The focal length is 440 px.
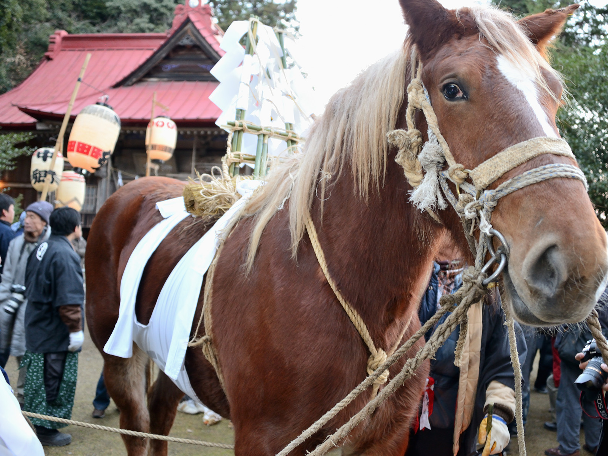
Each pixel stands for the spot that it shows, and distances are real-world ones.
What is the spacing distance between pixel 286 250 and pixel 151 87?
503 inches

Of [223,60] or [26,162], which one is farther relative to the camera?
[26,162]

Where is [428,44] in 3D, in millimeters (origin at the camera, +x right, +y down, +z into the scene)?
(392, -576, 1375)

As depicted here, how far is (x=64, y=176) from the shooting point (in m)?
8.28

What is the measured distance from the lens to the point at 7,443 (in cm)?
93

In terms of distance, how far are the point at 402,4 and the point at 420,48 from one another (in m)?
0.14

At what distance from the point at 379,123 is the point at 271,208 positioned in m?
0.61

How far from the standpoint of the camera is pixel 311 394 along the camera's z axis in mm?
1519

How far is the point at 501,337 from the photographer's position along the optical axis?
2318mm

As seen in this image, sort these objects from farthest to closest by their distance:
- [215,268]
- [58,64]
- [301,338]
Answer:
[58,64] > [215,268] > [301,338]

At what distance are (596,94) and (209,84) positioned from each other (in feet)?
30.6

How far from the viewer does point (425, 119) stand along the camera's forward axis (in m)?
1.36

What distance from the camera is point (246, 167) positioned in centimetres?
958

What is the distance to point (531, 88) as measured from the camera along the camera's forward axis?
118cm

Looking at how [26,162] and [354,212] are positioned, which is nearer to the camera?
[354,212]

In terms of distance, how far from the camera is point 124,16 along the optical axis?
20.8 m

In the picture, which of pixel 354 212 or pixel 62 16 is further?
pixel 62 16

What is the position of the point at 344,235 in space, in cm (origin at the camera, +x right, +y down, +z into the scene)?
(15, 3, 161)

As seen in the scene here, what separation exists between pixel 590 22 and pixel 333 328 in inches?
585

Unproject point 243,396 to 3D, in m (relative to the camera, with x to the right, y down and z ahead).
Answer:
(-0.23, 0.64, 1.65)

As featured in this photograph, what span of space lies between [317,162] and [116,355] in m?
1.80

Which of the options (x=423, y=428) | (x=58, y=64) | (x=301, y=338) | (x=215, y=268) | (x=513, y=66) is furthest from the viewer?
(x=58, y=64)

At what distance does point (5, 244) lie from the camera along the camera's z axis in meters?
4.95
